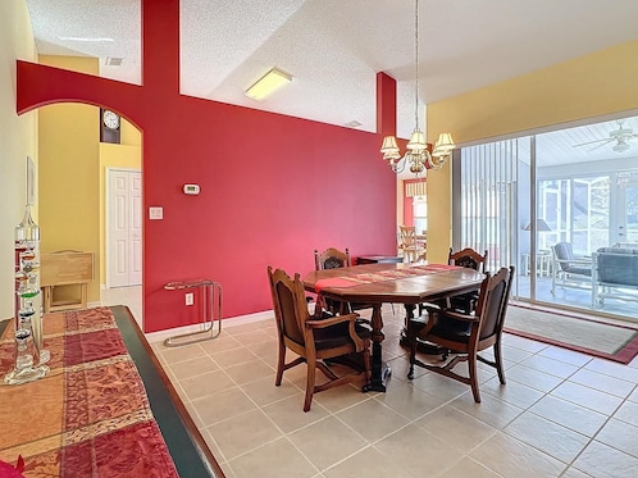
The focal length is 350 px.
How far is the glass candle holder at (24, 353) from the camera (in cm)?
121.6
